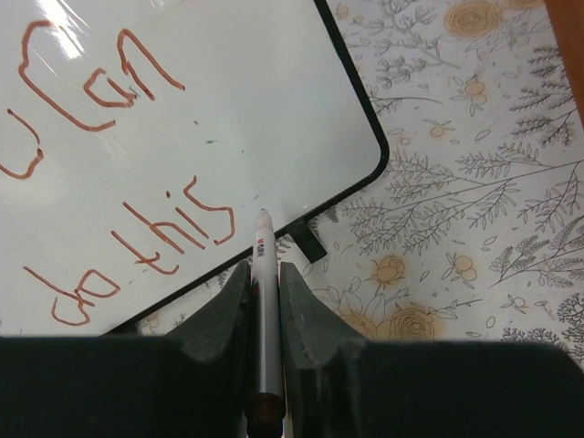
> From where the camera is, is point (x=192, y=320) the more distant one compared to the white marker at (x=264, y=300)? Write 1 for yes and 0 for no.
0
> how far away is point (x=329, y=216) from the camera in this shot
Approx. 28.9 centimetres.
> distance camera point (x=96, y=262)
Approx. 25.2 centimetres.
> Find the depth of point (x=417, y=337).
Approx. 24.5 centimetres.
